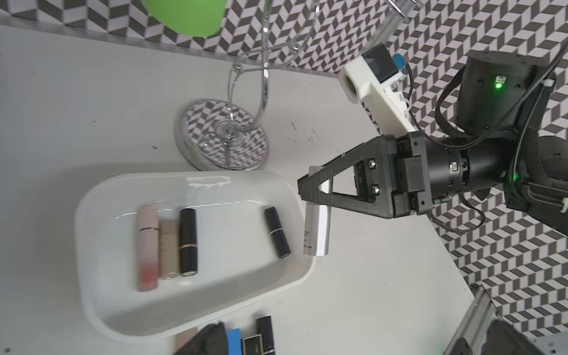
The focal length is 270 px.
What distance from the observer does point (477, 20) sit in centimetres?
56.4

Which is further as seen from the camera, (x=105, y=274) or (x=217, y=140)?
(x=217, y=140)

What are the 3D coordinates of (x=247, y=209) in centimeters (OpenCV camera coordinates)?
(-5.3, 5.1, 46.7)

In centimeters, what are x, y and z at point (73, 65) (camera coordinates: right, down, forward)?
(-29.2, -15.1, 46.8)

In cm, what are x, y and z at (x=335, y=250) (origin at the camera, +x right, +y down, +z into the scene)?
(10.1, 13.0, 50.9)

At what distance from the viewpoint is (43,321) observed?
315 mm

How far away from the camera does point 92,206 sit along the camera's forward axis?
335 mm

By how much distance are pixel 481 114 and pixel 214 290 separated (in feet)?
1.206

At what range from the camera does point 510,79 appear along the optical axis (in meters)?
0.184

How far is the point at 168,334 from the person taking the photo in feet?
0.995

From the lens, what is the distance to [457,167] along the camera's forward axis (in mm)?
220

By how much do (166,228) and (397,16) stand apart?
2.458 feet

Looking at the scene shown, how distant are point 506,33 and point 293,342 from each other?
2.400 feet

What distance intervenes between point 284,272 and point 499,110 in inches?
12.88

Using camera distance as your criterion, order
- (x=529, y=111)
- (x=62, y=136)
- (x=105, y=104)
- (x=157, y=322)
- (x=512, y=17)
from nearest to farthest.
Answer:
1. (x=529, y=111)
2. (x=157, y=322)
3. (x=62, y=136)
4. (x=105, y=104)
5. (x=512, y=17)

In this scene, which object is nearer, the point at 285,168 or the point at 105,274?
the point at 105,274

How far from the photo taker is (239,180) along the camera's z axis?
444mm

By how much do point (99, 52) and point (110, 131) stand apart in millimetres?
145

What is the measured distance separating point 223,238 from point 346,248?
0.235 metres

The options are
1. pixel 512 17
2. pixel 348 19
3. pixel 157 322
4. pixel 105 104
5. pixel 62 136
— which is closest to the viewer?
pixel 157 322

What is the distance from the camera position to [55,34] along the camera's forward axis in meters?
0.480

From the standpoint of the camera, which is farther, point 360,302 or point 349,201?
point 360,302

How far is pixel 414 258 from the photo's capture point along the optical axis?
1.990 ft
